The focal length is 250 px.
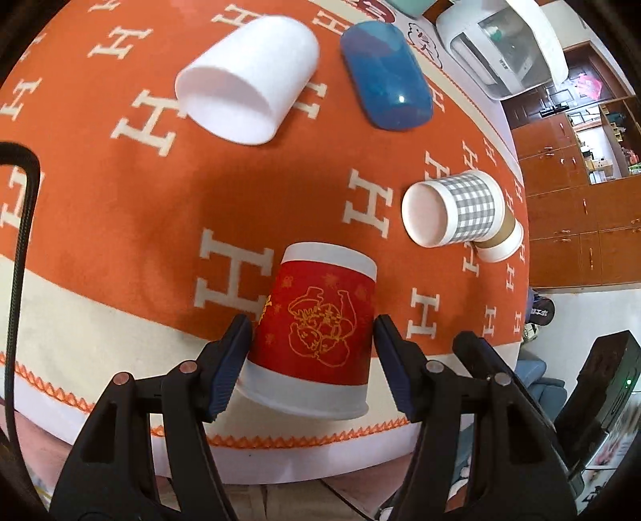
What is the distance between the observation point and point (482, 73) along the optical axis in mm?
377

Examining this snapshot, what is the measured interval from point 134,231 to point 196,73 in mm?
96

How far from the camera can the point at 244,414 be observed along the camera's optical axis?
135 mm

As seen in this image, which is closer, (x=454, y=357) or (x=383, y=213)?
(x=383, y=213)

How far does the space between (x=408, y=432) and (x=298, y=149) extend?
301mm

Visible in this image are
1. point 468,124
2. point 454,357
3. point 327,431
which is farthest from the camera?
point 468,124

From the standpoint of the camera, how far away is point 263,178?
0.156 meters

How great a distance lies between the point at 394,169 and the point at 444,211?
0.229 feet

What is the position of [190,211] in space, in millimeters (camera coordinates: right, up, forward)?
(-74, 25, 133)

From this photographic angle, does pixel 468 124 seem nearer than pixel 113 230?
No

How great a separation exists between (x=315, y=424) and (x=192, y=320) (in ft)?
0.400

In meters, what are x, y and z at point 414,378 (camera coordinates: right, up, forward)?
(0.035, -0.044, 0.073)

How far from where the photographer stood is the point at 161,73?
0.121 meters

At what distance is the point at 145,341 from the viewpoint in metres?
0.113

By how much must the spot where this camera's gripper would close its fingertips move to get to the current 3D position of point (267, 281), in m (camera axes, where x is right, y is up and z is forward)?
(-0.030, 0.016, 0.021)

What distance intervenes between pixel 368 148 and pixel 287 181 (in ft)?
0.287

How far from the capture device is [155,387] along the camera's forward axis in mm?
67

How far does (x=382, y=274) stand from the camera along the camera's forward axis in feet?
0.642

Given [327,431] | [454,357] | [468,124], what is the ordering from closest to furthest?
[327,431]
[454,357]
[468,124]

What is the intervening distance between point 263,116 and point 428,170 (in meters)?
0.195

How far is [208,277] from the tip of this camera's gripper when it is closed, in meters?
0.066

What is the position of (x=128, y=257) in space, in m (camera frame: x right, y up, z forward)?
(-0.108, -0.003, 0.113)

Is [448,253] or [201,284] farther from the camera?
[448,253]

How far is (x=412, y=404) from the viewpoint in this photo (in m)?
0.066

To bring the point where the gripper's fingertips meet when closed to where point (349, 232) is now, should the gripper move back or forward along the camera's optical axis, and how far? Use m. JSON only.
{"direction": "forward", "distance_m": 0.053}

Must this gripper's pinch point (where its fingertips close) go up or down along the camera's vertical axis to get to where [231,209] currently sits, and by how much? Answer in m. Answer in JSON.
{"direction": "up", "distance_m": 0.061}

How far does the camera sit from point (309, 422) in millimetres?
156
